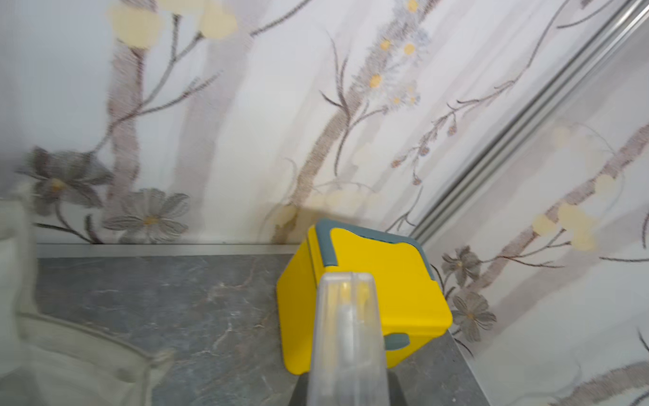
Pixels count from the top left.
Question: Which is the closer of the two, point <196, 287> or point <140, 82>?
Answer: Point <140, 82>, it seems.

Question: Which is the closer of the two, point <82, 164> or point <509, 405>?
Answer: Point <82, 164>, it seems.

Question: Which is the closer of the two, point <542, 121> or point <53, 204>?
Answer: Point <53, 204>, it seems.

